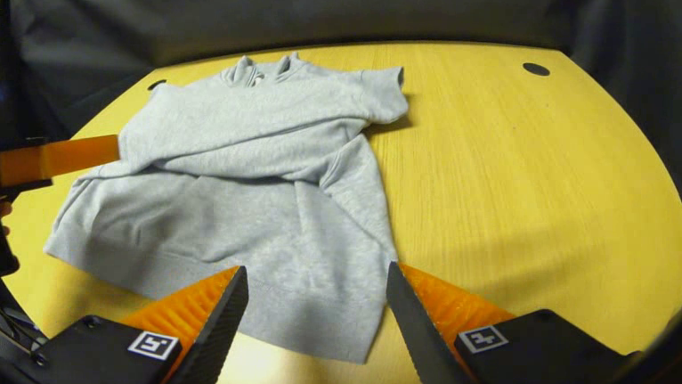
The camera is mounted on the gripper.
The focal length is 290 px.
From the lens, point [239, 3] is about 46.2 centimeters away.
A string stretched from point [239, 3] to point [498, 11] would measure 57.1 centimeters.
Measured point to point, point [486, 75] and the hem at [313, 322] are 44.8 centimeters apart.
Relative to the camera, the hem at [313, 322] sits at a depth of 17.5 centimeters.
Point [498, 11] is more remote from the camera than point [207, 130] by 12.9 centimeters.
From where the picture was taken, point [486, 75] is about 38.3 centimeters away.
